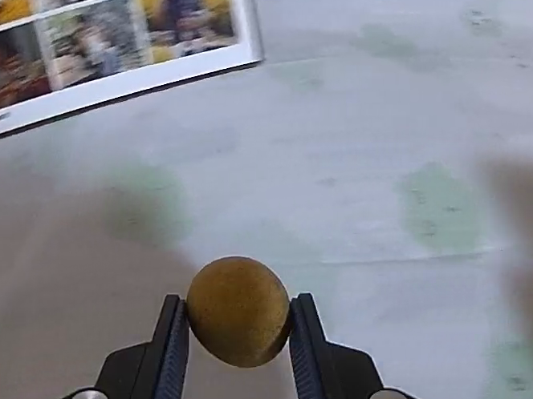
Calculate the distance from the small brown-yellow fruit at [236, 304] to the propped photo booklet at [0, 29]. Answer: Approx. 10.6 in.
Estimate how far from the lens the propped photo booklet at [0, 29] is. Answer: Approx. 11.3 in.
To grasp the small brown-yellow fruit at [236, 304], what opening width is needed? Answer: Approx. 0.9 in.
